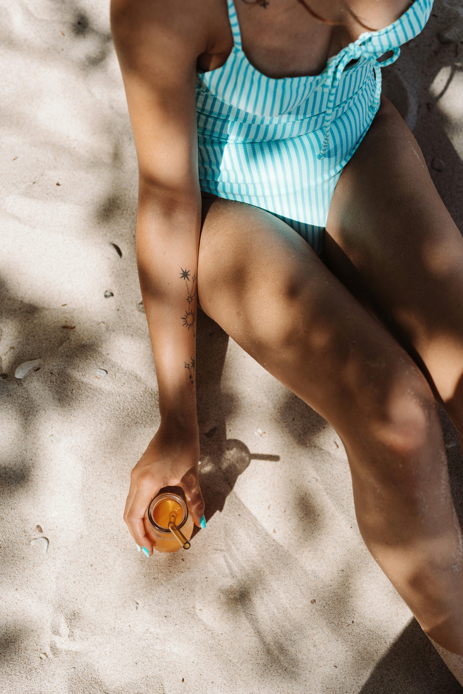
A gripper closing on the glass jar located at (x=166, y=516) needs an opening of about 3.0 in.
